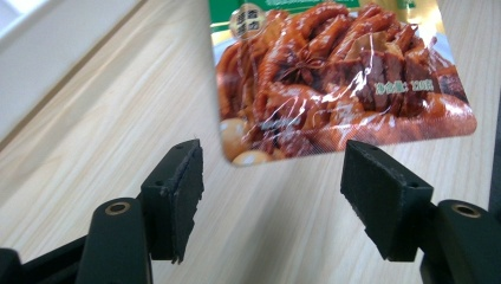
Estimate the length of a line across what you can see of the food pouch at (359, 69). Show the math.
Physical size ≈ 15.9 cm
Edge pixels: (217, 83), (452, 60)
Size in the image = √((452 - 217)² + (83 - 60)²) = 236 px
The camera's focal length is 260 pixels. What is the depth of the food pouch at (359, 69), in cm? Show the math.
Distance from the camera = focal length × physical size / size in the image = 260 × 15.9 / 236 = 17.5 cm
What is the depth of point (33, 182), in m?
0.15
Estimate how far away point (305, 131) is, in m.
0.15
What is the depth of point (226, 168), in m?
0.15
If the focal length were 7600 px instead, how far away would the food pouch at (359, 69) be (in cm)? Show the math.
Distance from the camera = focal length × physical size / size in the image = 7600 × 15.9 / 236 = 512.0 cm
